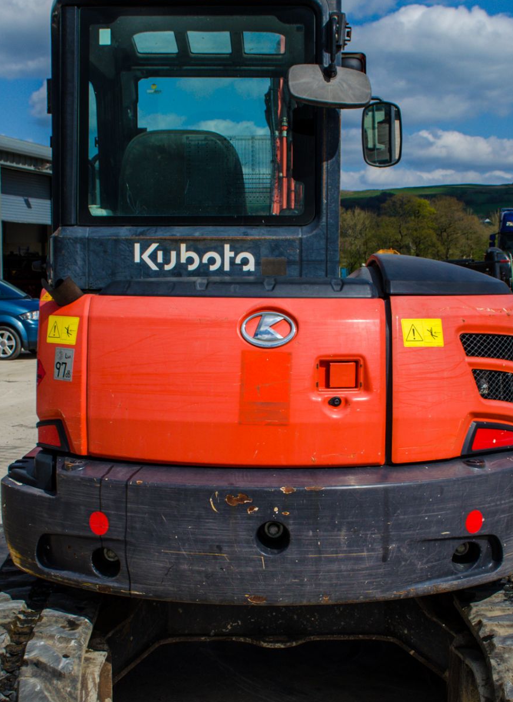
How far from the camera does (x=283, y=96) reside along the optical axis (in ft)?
11.9

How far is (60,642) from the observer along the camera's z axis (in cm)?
300

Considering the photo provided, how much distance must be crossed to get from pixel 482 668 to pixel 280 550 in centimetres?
86

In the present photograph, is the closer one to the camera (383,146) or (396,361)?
(396,361)

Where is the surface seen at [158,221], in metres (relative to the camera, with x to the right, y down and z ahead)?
(-0.39, -0.52, 3.59)

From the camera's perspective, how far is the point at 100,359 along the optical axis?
3.00 m

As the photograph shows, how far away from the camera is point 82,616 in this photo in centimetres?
316

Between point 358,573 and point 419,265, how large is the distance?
111 cm

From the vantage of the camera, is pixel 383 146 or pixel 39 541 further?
pixel 383 146

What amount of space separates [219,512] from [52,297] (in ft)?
3.26

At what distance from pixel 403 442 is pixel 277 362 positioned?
0.50 metres

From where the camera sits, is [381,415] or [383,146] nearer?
[381,415]

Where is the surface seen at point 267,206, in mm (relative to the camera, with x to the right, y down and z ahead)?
(43, -583, 3612)

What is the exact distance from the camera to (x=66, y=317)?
307 cm

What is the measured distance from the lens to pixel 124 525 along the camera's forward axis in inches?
115

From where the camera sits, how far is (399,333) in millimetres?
2958

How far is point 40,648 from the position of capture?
296 centimetres

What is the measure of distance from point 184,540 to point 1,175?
2615 cm

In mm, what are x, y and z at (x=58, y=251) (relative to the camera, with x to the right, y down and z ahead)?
(-792, -397, 3591)

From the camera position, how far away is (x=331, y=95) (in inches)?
134

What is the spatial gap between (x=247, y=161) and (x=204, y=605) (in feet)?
5.68
